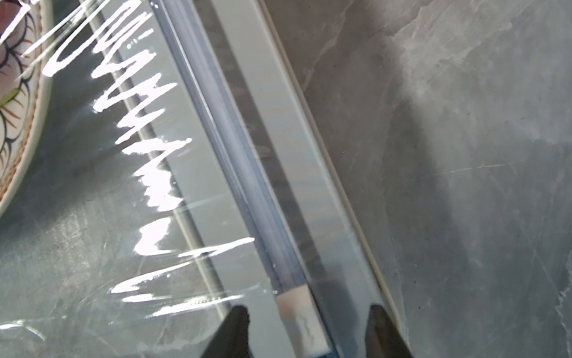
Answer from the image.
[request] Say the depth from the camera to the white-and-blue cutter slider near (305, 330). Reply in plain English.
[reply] That's 0.119 m.
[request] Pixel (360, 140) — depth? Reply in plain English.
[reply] 0.171 m.
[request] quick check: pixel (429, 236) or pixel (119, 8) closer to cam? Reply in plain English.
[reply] That's pixel (119, 8).
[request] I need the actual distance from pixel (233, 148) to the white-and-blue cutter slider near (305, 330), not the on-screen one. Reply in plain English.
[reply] approx 0.058 m
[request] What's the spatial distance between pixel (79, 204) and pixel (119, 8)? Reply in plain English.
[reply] I get 0.105 m.
